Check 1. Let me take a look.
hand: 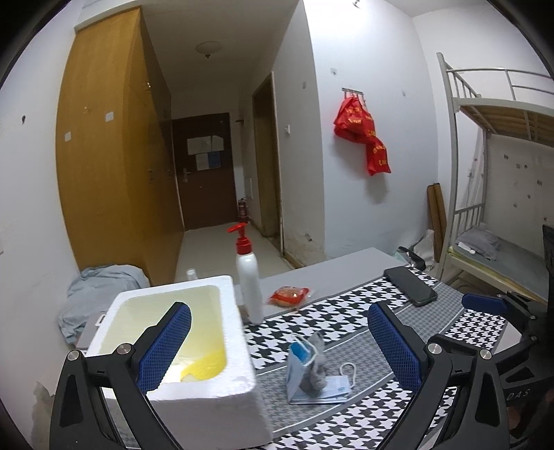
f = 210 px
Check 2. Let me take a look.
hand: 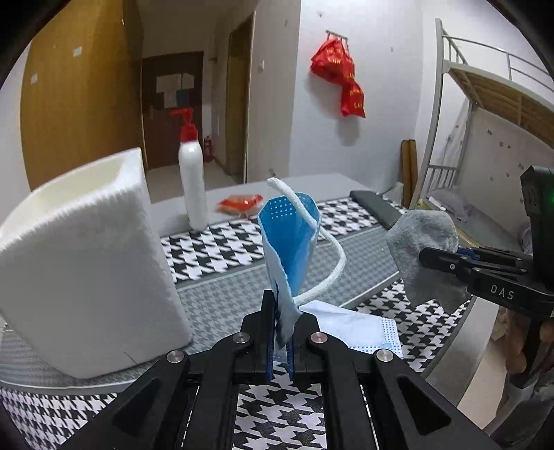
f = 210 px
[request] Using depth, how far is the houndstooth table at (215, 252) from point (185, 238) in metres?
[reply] 0.07
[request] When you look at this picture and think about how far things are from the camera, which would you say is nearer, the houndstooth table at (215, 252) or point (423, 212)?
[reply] point (423, 212)
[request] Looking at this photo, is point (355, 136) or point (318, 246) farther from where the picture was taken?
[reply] point (355, 136)
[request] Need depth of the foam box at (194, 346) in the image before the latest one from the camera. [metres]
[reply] 0.28
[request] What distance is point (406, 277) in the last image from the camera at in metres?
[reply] 0.19
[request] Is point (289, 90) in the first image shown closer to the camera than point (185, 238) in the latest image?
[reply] no
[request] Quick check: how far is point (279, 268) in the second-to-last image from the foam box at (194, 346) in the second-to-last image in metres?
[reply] 1.96
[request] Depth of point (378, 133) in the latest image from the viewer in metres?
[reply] 1.59
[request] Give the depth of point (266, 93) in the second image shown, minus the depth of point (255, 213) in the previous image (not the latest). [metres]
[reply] -1.97
